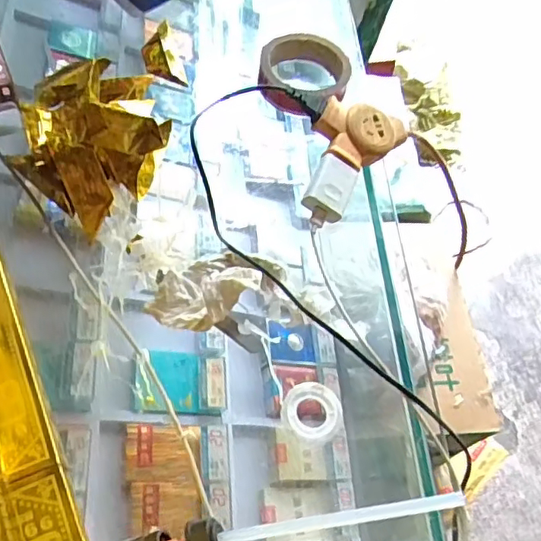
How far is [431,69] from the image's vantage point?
5.117ft

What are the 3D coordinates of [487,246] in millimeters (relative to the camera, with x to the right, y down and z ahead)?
(591, -65, 1564)

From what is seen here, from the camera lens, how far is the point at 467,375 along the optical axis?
74.8 cm

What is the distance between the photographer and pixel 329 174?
1.768 feet

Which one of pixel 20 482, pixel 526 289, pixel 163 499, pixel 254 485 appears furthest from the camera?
pixel 526 289

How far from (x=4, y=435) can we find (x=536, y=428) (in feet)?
4.122

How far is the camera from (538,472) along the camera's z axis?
128.8 centimetres

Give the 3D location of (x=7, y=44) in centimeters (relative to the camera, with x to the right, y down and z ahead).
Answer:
(-33.8, -29.0, 73.8)

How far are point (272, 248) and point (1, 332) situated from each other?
401mm

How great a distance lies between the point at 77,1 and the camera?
2.565ft

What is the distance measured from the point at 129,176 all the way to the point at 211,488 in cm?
31.0

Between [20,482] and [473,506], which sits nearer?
[20,482]

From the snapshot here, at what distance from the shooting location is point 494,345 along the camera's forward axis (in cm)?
141.8

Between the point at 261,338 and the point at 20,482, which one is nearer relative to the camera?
the point at 20,482

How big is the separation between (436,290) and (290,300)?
35.3 centimetres

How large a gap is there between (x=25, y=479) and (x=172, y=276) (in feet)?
0.612

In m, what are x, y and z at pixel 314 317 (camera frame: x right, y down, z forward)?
(0.037, 0.040, 0.492)

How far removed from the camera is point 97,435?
55.0cm

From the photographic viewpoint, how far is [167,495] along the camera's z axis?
21.37 inches

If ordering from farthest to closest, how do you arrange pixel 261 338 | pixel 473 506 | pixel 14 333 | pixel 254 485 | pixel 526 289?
pixel 526 289, pixel 473 506, pixel 254 485, pixel 261 338, pixel 14 333

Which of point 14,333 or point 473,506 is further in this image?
point 473,506

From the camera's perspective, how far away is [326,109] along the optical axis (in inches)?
22.26

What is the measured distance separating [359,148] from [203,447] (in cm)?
33.4
